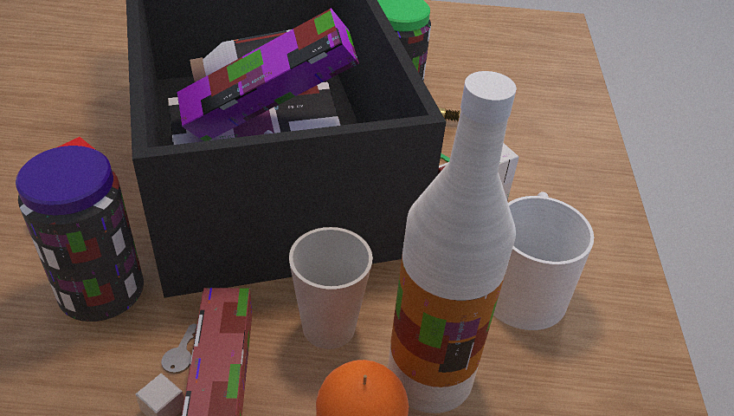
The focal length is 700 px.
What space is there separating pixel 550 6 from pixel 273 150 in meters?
2.192

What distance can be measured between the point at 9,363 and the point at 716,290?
57.58 inches

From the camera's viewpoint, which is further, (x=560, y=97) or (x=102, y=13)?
(x=102, y=13)

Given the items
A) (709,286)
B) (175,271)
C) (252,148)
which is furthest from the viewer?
(709,286)

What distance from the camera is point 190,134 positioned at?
0.720 metres

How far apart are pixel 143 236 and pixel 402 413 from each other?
341 mm

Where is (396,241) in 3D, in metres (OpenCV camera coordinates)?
(0.030, 0.033, 0.689)

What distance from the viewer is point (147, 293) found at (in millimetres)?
660

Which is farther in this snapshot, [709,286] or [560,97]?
[709,286]

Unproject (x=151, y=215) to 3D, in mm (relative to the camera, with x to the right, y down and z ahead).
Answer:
(-181, 6, 584)

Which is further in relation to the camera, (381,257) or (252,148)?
(381,257)

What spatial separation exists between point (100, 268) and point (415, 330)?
273mm

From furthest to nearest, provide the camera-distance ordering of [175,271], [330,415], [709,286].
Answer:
[709,286], [175,271], [330,415]

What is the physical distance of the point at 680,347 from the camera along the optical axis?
25.53 inches

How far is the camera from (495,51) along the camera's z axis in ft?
3.338

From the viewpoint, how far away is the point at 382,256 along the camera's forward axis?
70.0 centimetres

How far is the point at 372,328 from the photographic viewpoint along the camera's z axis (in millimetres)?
646

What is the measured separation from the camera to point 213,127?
698mm

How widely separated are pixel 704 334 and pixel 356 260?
115.2 centimetres

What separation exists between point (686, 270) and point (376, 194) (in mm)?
1223

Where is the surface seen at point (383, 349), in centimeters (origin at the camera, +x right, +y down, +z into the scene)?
(1.5, 12.8, 62.9)

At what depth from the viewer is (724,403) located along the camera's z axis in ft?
4.446

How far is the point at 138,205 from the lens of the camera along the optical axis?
745 mm
